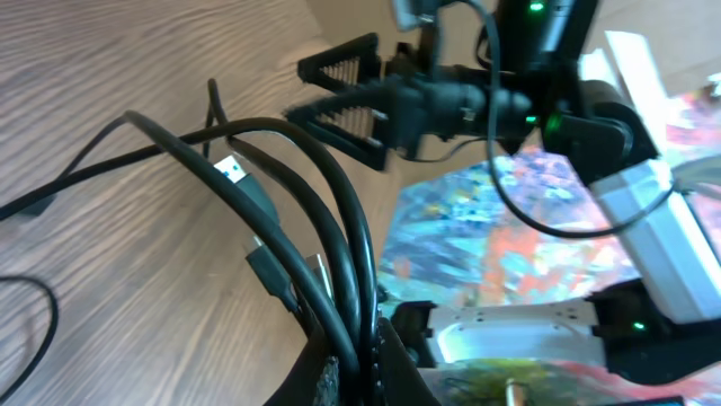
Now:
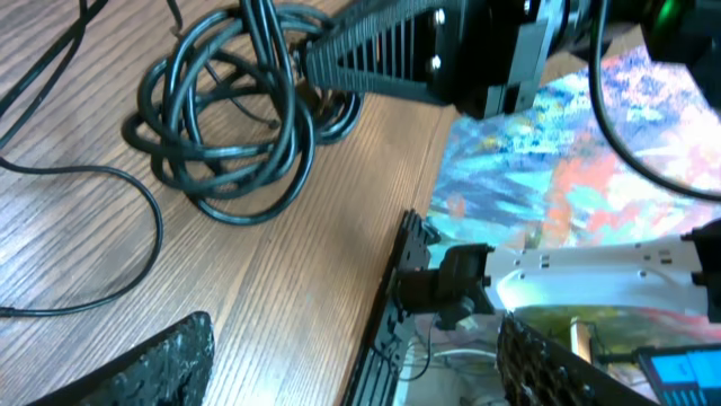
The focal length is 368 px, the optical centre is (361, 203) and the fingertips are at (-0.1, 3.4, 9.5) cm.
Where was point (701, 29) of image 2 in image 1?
[567, 133]
